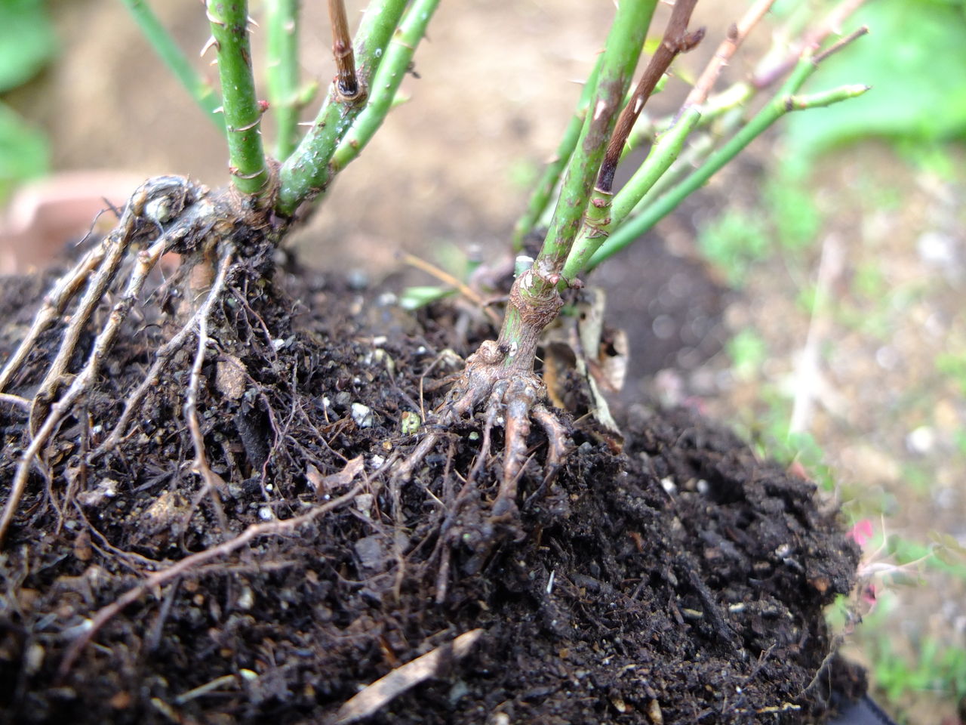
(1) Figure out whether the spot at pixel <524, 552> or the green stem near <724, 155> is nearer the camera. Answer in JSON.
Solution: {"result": "spot at pixel <524, 552>"}
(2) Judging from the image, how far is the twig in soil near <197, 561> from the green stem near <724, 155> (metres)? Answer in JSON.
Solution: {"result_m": 0.185}
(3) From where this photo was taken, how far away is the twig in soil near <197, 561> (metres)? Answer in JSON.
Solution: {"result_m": 0.195}
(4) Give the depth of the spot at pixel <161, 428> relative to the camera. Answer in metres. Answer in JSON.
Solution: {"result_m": 0.227}
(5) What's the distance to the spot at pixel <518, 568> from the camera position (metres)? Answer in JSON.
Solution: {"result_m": 0.216}
